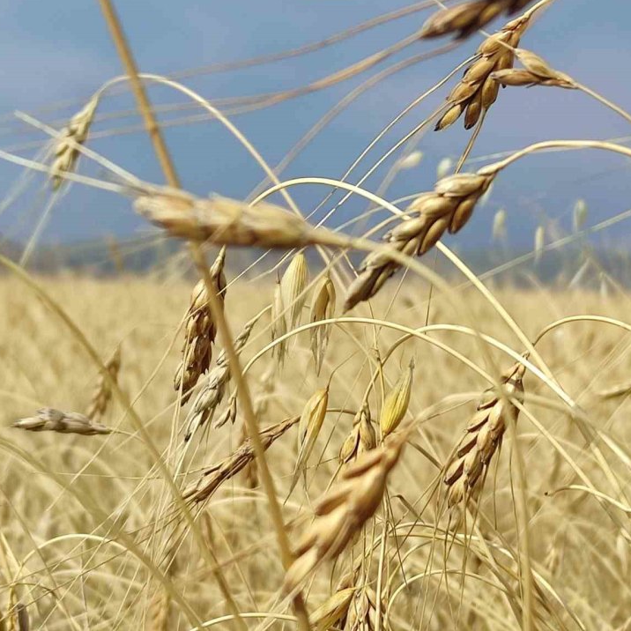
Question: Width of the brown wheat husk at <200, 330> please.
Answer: 0.013 m

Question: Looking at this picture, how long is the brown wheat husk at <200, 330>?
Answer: 0.065 m

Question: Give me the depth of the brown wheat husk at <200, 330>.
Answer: 0.540 m

